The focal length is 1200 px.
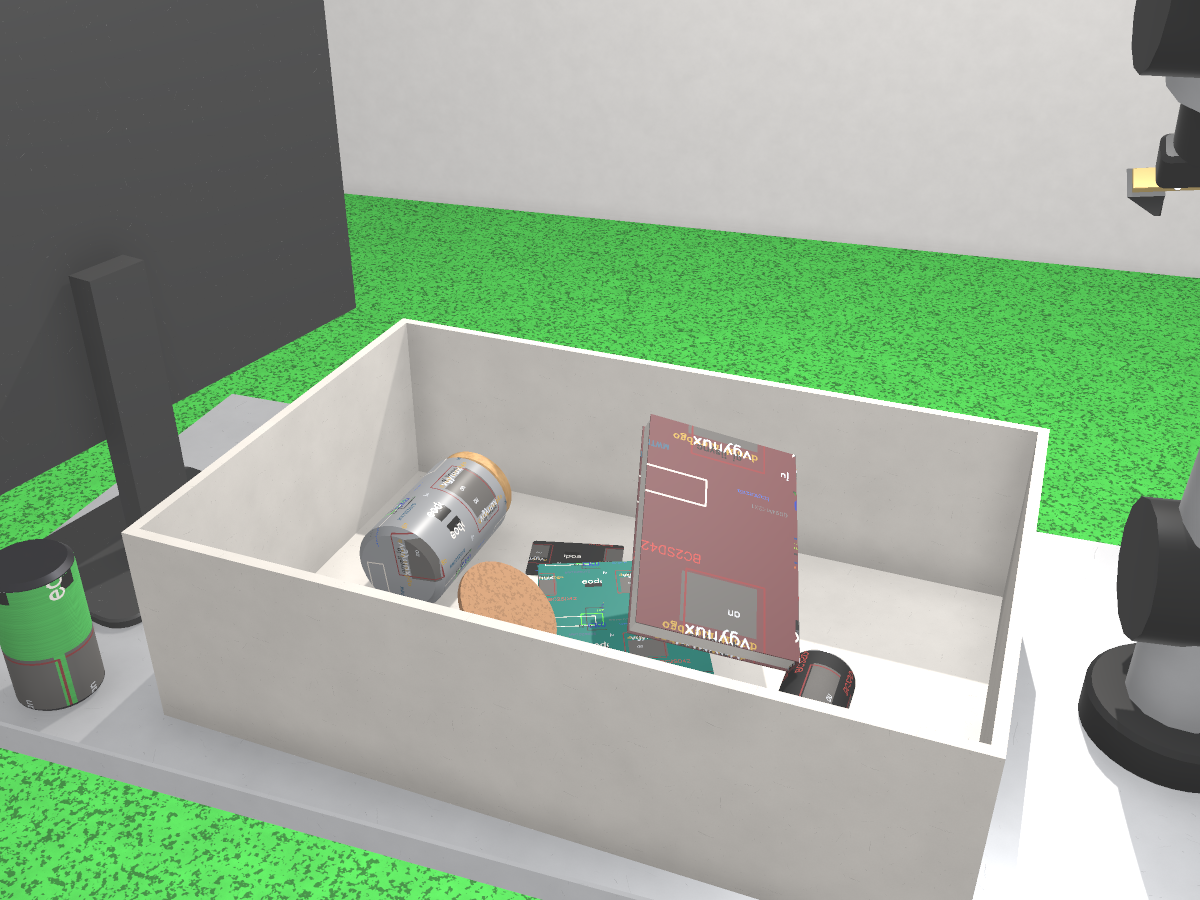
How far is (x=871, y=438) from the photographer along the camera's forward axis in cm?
103.3

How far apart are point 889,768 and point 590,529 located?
50.3cm

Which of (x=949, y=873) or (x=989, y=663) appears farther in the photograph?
(x=989, y=663)

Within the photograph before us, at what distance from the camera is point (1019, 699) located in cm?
94.8

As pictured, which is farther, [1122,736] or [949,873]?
[1122,736]

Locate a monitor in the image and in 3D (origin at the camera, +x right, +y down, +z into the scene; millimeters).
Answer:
[154, 233], at (-384, -186, 1032)

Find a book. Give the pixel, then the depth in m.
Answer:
(716, 546), 0.925 m

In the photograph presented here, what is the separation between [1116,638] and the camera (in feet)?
3.327

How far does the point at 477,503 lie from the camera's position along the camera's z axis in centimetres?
106.5

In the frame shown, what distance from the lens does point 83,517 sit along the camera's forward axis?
115.0 cm

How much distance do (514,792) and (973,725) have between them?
359 mm

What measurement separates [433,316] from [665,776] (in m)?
3.036

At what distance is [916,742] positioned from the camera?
2.209 feet

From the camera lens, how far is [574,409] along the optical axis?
3.715 ft

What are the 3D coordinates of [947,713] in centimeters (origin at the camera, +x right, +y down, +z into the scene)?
(26.9, 20.4, 92.9)

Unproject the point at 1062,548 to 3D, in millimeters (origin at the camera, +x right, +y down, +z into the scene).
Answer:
(436, 93, 1129)

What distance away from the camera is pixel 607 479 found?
1.157m

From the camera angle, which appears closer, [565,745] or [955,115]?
[565,745]

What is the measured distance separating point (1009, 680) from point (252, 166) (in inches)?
31.47
